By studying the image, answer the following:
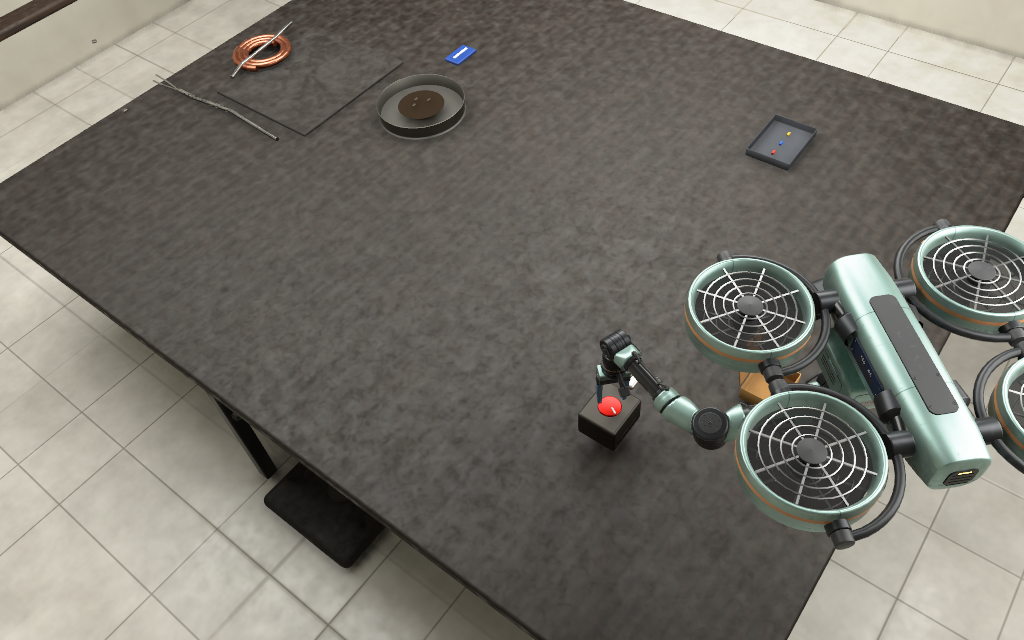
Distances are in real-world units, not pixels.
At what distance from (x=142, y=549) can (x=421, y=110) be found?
1989mm

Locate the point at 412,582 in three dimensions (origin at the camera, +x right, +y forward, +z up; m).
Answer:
(-0.351, 2.808, -0.925)

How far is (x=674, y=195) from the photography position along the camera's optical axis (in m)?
2.845

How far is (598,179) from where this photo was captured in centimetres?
292.7

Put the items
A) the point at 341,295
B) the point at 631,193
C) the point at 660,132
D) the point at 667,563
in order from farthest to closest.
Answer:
the point at 660,132 > the point at 631,193 > the point at 341,295 > the point at 667,563

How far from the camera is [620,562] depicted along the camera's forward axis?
202.2cm

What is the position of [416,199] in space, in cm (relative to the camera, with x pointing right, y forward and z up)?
(-35.1, 293.0, 44.3)

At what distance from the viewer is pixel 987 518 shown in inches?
110.39

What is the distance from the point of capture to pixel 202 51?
16.645 ft

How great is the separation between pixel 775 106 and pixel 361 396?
1.964 meters

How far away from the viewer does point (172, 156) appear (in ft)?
10.475

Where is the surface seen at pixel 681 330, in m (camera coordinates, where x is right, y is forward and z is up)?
(0.525, 2.467, -0.033)

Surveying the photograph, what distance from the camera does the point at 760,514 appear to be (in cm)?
207.5

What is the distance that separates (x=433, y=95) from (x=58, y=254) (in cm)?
153.4

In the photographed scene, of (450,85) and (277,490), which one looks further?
(450,85)

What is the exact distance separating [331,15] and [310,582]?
8.414 ft

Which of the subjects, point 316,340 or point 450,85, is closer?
point 316,340

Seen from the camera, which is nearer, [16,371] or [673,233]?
[673,233]

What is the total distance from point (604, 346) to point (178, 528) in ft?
6.496

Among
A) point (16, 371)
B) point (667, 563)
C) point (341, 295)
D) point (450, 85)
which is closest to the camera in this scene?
point (667, 563)

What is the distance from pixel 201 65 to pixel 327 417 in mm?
2076

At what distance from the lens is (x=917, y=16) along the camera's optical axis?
462.3cm

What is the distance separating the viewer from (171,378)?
345.1 cm
